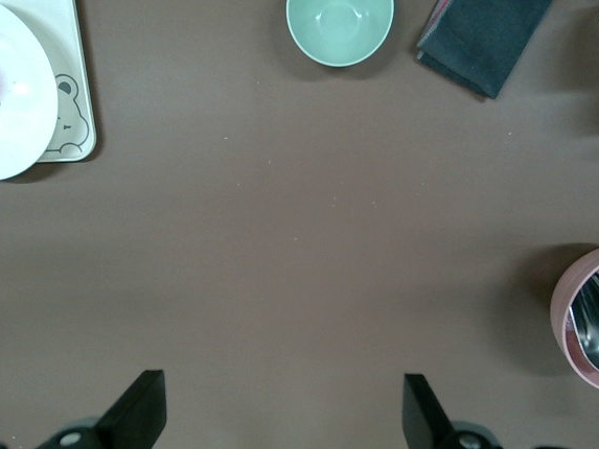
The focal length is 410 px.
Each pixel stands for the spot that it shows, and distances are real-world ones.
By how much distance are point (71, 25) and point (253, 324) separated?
0.465 m

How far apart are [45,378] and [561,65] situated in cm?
86.2

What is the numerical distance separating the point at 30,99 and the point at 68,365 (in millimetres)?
394

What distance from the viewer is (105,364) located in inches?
24.65

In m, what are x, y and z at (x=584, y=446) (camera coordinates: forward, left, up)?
(0.599, -0.445, -0.346)

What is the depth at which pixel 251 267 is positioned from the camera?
0.582m

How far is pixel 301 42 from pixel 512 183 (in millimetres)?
328

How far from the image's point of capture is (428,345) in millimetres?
586

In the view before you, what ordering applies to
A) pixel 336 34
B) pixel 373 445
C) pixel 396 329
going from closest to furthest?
pixel 336 34 → pixel 396 329 → pixel 373 445

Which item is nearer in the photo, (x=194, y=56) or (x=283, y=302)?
(x=194, y=56)

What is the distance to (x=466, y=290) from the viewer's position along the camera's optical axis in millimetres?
564

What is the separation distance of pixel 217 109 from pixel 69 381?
1.580 ft

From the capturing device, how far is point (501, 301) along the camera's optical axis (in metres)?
0.564

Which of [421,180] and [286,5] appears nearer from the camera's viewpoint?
[286,5]

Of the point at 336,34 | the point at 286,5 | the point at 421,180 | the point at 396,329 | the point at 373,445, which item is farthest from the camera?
the point at 373,445

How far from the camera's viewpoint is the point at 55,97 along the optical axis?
21.46 inches

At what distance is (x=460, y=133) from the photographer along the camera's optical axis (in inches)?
20.56

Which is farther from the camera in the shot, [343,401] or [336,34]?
[343,401]

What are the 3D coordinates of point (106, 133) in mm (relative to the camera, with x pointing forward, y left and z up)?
(558, 261, 123)

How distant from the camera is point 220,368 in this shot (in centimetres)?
61.8

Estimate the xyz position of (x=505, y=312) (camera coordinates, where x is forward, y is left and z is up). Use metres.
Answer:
(0.566, -0.297, -0.127)

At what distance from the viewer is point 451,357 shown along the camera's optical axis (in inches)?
23.11

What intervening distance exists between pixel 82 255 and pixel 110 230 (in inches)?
2.35
